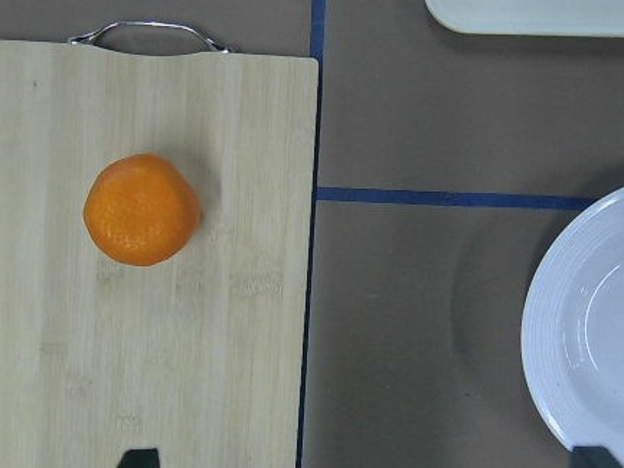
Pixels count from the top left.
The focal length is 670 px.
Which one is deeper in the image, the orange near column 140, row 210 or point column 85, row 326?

Point column 85, row 326.

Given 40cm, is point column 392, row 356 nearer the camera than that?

No.

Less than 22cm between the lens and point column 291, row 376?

No.

